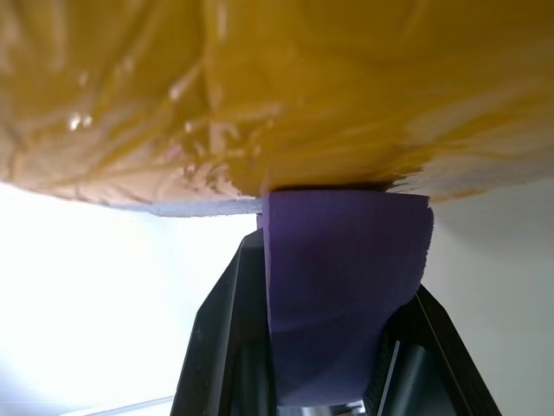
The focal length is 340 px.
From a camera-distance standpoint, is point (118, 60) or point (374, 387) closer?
point (118, 60)

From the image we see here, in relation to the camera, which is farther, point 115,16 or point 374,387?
point 374,387

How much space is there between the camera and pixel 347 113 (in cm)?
4.1

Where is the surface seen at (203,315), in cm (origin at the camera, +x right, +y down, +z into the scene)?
(-1.3, 1.9, 6.3)

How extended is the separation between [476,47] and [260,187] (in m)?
0.039

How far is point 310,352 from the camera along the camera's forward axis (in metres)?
0.064

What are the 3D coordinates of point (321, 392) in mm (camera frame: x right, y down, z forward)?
(9, 37, 69)

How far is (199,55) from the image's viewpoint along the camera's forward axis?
0.032m

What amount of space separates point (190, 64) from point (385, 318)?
0.055 metres

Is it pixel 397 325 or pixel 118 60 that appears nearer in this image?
pixel 118 60

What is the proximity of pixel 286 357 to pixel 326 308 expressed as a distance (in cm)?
1.3

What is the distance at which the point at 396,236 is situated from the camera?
0.059 metres

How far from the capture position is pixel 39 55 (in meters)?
0.031

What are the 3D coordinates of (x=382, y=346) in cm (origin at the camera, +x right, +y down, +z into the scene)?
(2.1, 2.7, 6.6)

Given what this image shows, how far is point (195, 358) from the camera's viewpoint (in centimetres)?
5.8

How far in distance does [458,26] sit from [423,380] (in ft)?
0.189

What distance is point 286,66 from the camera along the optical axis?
33 millimetres

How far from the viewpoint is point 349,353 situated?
6.6cm

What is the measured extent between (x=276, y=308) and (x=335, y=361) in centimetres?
1.8

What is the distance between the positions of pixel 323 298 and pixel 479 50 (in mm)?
43

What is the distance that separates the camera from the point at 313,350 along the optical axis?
64mm
